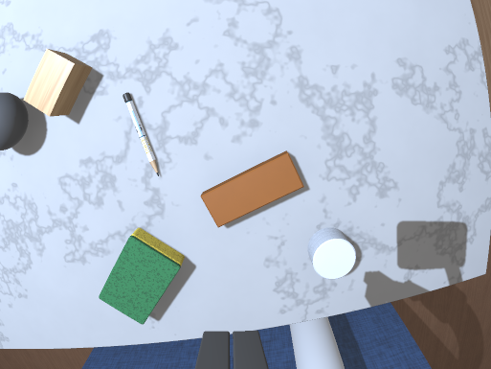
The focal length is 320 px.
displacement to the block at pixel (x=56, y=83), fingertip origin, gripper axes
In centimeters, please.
17.0 centimetres to the left, 10.3 centimetres up, 22.8 centimetres forward

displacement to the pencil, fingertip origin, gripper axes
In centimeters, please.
9.1 centimetres to the left, 4.7 centimetres up, 25.5 centimetres forward

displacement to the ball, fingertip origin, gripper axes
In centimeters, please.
23.5 centimetres to the left, 7.5 centimetres up, 21.4 centimetres forward

